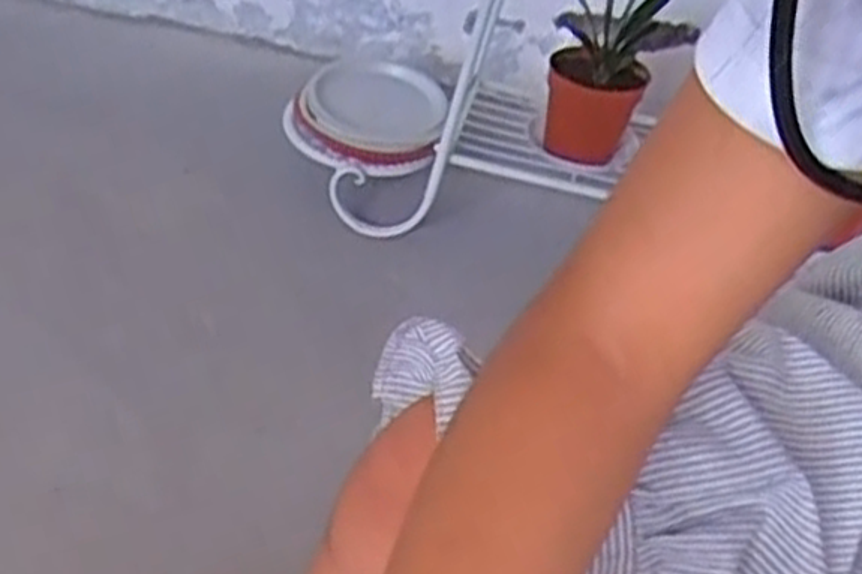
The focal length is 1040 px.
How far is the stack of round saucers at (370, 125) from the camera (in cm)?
126.3
